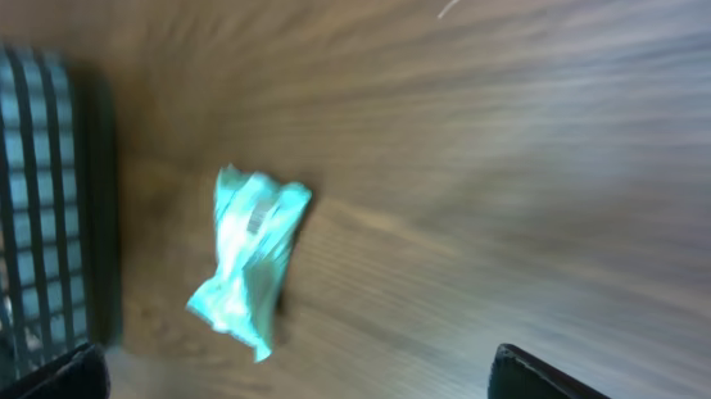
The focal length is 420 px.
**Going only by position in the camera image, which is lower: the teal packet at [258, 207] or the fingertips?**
In the camera image, the fingertips appear lower than the teal packet at [258, 207].

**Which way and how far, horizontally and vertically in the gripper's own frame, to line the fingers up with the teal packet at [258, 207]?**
Move 2.6 cm to the left and 4.0 cm down.

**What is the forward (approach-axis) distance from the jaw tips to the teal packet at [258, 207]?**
About 18.1 cm.

